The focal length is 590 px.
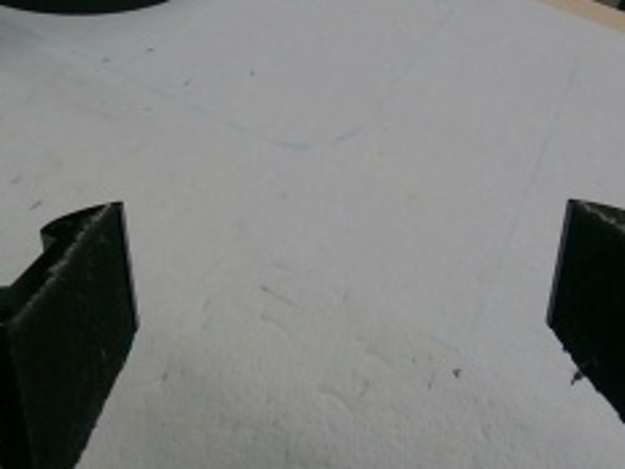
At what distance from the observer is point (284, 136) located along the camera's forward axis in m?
0.234

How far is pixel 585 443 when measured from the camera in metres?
0.162

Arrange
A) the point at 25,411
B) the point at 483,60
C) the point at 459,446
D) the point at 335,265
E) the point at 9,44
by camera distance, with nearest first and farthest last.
1. the point at 25,411
2. the point at 459,446
3. the point at 335,265
4. the point at 9,44
5. the point at 483,60

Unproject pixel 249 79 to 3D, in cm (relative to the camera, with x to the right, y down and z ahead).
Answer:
(-2.7, -6.7, 25.6)

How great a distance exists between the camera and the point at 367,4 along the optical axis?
31.3 centimetres

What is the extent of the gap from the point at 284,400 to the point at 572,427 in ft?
0.270

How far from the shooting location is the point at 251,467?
0.145 metres

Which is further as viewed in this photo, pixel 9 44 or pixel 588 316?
pixel 9 44

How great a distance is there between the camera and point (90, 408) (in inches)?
3.47

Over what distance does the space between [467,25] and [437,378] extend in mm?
212

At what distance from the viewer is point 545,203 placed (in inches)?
8.92

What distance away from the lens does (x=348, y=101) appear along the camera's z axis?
25.4cm

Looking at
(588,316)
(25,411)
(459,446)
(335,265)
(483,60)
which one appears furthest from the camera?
(483,60)

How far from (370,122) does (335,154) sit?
0.027 meters

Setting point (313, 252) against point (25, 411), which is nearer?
point (25, 411)

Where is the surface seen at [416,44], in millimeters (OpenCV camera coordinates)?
(50, -92, 293)

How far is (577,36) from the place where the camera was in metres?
0.319

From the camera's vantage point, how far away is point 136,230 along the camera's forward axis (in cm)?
19.2

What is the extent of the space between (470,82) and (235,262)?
0.504 ft

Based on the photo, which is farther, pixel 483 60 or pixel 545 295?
pixel 483 60

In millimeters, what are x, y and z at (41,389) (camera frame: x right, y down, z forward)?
(-36, 20, 75)

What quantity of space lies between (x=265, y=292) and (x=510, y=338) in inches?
3.06

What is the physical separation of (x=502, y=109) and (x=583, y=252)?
17.3cm
